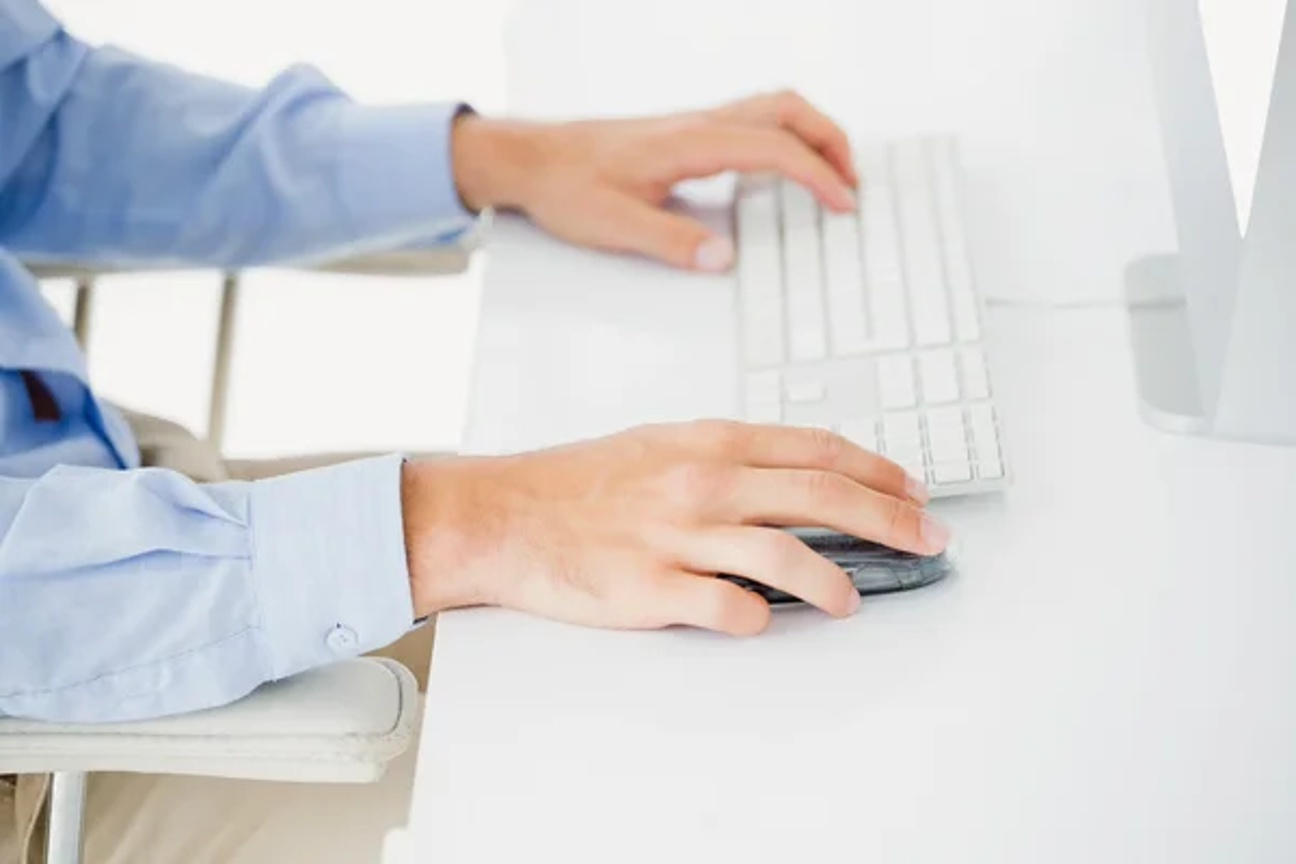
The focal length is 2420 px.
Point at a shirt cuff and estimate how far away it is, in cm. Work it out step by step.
Pixel: (331, 562)
Edges: (318, 664), (342, 465)
Size in the image = √((342 - 318)² + (664 - 465)²) = 200 px
Real size ≈ 9.3 cm
Depth = focal length · real size / size in the image = 2420 · 9.3 / 200 = 112.5 cm
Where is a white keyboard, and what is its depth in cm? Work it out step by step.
Pixel: (871, 316)
Edges: (798, 186), (945, 493)
Size in the image = √((945 - 798)² + (493 - 186)²) = 340 px
Real size ≈ 17.3 cm
Depth = focal length · real size / size in the image = 2420 · 17.3 / 340 = 123.1 cm
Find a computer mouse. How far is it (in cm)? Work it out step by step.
Pixel: (862, 567)
Edges: (722, 575), (953, 564)
Size in the image = √((953 - 722)² + (575 - 564)²) = 231 px
Real size ≈ 10.5 cm
Depth = focal length · real size / size in the image = 2420 · 10.5 / 231 = 110.0 cm
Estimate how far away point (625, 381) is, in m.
1.233
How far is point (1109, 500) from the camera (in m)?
1.138
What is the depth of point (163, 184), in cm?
143.0
